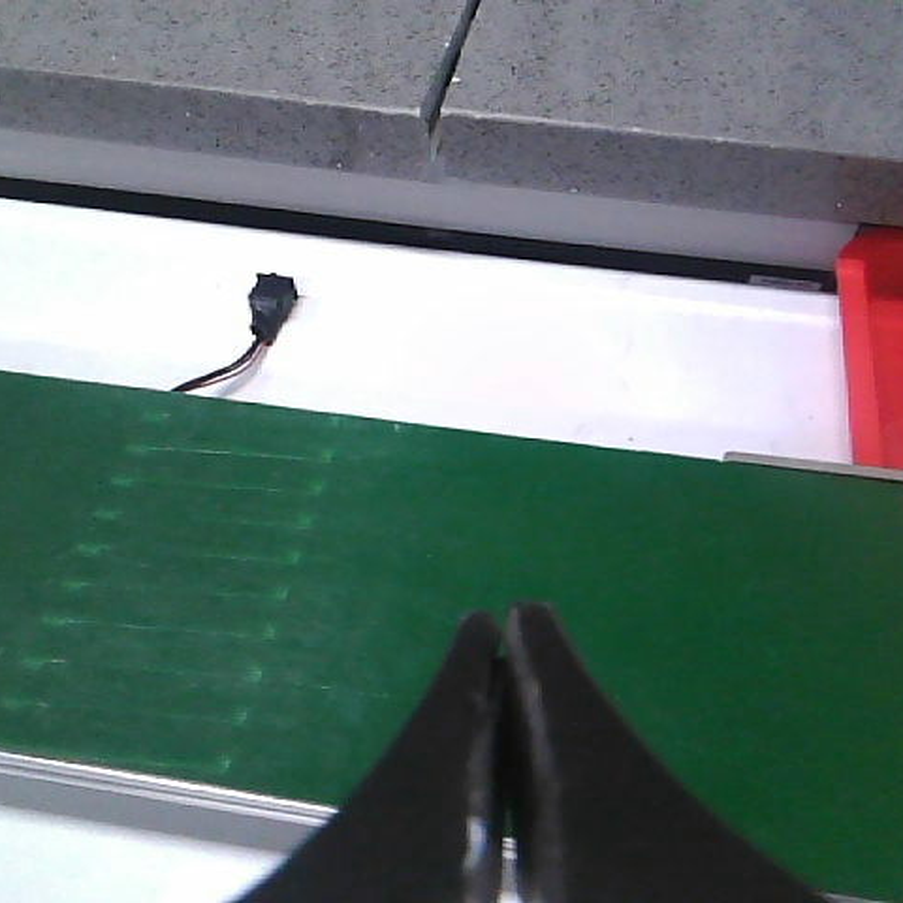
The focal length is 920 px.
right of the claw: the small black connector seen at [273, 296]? no
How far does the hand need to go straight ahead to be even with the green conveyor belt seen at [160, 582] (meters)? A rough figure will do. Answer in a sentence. The along-axis distance from the fingertips to the green conveyor belt seen at [160, 582] works out to 0.19m.
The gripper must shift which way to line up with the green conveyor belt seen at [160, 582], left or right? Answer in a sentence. To grasp the green conveyor belt seen at [160, 582], the jaws have to slide left.
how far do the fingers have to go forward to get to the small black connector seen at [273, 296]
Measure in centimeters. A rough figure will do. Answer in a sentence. Measured along the approach axis, the fingertips are short of the small black connector seen at [273, 296] by 39cm.
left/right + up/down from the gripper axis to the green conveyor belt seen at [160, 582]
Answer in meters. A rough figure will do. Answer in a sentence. To line the gripper up with the green conveyor belt seen at [160, 582] in its own frame, it should move 0.12m left and 0.09m down.
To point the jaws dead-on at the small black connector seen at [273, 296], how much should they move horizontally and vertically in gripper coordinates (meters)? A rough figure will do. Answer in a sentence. The sideways and vertical offset from the gripper's axis to the small black connector seen at [273, 296] is 0.12m left and 0.04m down.
